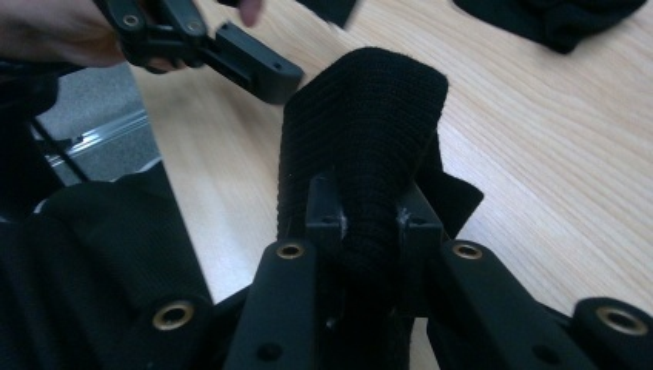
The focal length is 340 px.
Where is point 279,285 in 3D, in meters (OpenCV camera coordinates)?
(-0.008, 0.018, 0.061)

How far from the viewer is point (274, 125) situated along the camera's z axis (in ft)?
0.80

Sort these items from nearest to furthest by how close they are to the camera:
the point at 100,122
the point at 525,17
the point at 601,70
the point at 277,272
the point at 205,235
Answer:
the point at 277,272 → the point at 205,235 → the point at 601,70 → the point at 525,17 → the point at 100,122

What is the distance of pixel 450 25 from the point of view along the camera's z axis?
0.907 feet

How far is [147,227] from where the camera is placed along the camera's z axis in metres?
0.23

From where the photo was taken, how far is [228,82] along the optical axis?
0.28 m

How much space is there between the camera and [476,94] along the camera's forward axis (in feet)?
0.76

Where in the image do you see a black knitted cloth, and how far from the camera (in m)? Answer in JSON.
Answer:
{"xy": [362, 122], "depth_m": 0.081}

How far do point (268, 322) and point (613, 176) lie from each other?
21.6 cm

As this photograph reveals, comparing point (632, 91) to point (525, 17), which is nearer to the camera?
point (632, 91)

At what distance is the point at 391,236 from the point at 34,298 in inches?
8.36

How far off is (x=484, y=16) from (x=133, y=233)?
31.5 centimetres

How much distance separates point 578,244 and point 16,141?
16.97 inches

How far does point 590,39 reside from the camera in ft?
0.80

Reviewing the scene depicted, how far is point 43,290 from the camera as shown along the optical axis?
0.19m

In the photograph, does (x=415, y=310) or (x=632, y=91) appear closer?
(x=415, y=310)

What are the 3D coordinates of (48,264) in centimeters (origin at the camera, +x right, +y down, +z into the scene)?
(-17.0, 4.9, 20.4)

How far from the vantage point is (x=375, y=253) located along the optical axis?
75 millimetres
